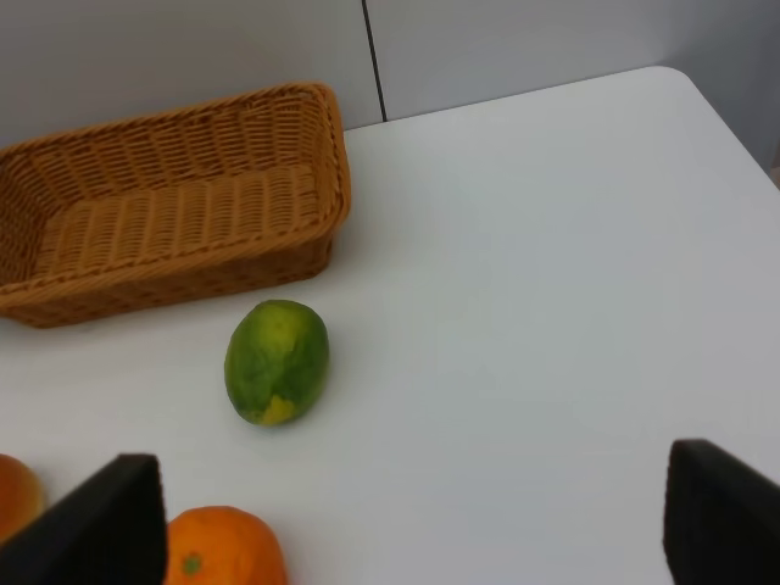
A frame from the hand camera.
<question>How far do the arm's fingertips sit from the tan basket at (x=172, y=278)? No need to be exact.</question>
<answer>43 centimetres</answer>
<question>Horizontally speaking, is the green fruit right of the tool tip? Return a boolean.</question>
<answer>false</answer>
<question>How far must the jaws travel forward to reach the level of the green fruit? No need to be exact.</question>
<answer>29 centimetres</answer>
